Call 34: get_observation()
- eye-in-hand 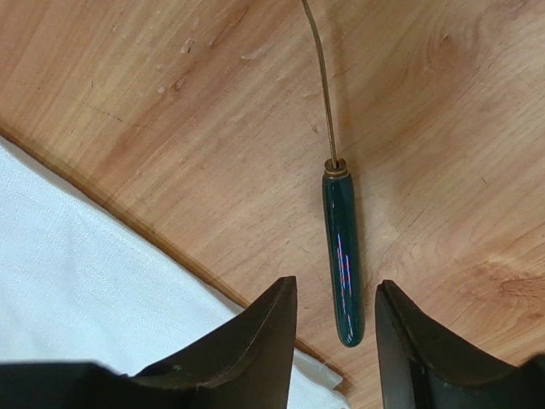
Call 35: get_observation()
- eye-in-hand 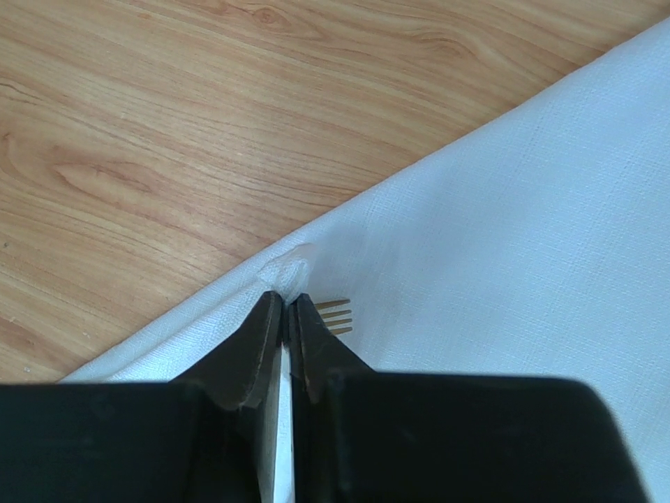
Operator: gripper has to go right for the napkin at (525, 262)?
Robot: Yes.
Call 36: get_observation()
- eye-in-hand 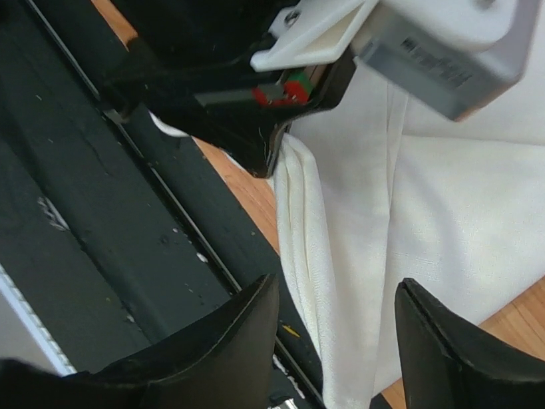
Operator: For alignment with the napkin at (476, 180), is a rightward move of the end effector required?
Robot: Yes.
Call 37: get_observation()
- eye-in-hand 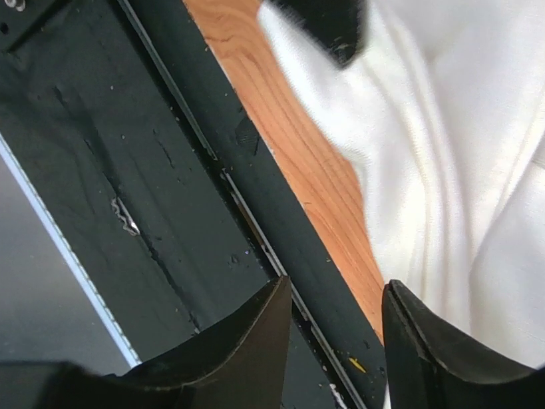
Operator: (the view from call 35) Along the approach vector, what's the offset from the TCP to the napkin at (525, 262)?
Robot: Approximately 0.6 in.
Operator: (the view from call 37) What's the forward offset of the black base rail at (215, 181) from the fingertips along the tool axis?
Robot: The black base rail at (215, 181): 4.2 in.
